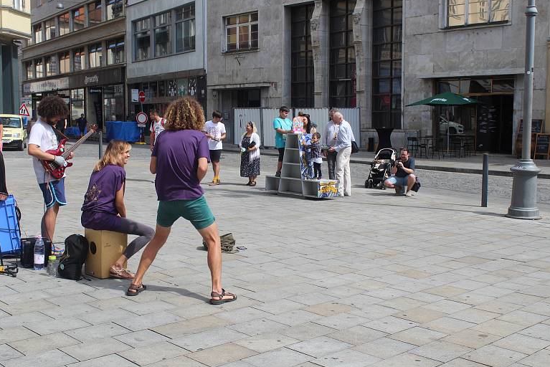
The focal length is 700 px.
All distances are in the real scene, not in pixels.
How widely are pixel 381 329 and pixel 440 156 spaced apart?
22.0 meters

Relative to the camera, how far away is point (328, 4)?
32.7 metres

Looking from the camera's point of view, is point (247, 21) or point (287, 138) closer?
point (287, 138)

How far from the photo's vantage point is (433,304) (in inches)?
244

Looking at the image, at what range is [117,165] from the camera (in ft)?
22.8

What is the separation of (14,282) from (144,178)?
10956 mm

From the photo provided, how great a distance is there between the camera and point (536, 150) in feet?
80.2

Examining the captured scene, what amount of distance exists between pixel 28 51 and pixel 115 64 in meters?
18.9

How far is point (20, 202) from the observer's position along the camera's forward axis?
41.0 feet

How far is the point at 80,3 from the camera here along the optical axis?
53084 mm

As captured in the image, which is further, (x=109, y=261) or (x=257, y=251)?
(x=257, y=251)

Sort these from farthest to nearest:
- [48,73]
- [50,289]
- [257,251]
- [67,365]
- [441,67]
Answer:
1. [48,73]
2. [441,67]
3. [257,251]
4. [50,289]
5. [67,365]

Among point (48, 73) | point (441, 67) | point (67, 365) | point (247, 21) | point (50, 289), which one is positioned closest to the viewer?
point (67, 365)

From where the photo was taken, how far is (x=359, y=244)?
8973mm

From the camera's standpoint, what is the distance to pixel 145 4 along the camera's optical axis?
45.4 m

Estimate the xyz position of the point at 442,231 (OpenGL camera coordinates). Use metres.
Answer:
(2.42, -0.70, -10.04)

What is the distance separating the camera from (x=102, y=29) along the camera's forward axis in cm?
5074

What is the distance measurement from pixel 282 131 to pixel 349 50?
56.5 feet

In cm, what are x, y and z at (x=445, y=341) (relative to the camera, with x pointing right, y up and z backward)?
(126, -117, -515)

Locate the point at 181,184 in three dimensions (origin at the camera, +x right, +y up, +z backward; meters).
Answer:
(-0.81, -0.01, -6.01)

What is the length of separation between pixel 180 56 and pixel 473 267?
36.5 m

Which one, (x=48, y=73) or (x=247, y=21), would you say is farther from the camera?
(x=48, y=73)

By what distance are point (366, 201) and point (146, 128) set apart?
31993 millimetres
